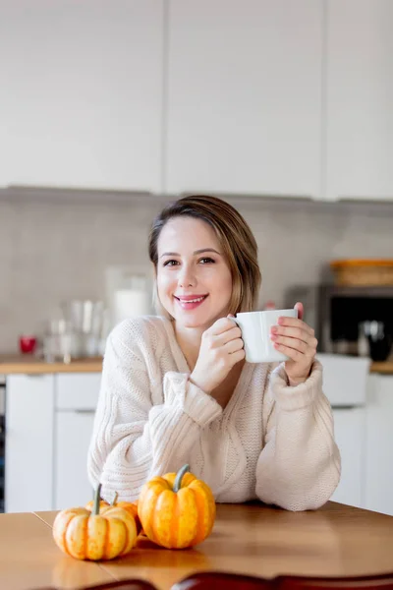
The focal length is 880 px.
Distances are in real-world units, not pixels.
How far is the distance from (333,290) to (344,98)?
0.78m

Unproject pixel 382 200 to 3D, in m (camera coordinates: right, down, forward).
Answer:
(0.76, -0.39, 3.61)

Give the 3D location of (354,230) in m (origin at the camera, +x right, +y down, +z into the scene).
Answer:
(0.70, -0.28, 3.90)

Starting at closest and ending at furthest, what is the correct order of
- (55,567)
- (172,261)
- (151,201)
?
(55,567) → (172,261) → (151,201)

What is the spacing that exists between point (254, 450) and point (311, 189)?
2060mm

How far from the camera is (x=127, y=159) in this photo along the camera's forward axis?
10.9ft

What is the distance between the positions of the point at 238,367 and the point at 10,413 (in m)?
1.40

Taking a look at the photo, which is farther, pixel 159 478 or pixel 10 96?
pixel 10 96

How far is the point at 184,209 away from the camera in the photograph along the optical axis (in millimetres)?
1810

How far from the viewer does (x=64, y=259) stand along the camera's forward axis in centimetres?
359

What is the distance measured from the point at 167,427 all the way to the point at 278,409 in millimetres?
195

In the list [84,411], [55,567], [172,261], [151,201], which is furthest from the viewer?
[151,201]

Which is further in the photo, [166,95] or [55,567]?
[166,95]

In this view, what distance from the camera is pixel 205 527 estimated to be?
1.13 metres

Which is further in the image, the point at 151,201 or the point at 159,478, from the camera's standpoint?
the point at 151,201

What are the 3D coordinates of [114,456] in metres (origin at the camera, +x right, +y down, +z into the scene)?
(-0.14, 0.28, 1.51)

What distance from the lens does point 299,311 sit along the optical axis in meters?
1.41

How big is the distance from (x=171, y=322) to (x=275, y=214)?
2.02 meters

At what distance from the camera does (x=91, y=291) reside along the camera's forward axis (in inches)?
142

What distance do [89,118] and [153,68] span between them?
1.03ft

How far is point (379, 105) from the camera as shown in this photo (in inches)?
142

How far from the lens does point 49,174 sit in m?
3.26

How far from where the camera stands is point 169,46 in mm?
3369
